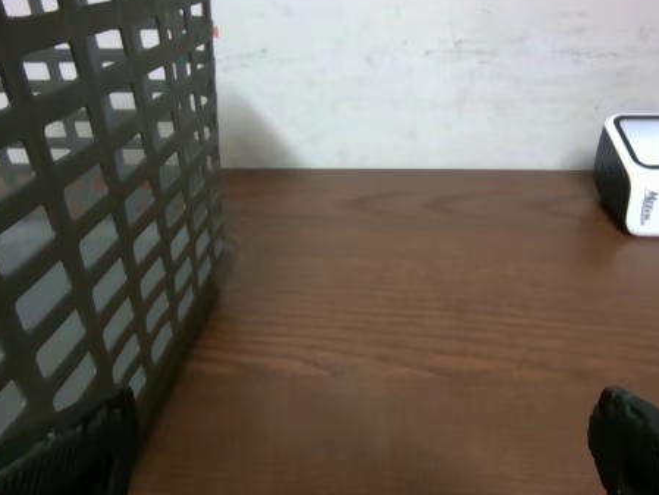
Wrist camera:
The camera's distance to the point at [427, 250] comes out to 44.4 centimetres.
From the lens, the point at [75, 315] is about 20.1 centimetres away.
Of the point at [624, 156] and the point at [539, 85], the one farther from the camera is the point at [539, 85].
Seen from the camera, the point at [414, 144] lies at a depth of 57.8 centimetres.
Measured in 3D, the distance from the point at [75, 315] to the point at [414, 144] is 45.7 centimetres.
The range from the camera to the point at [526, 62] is 51.2 centimetres.
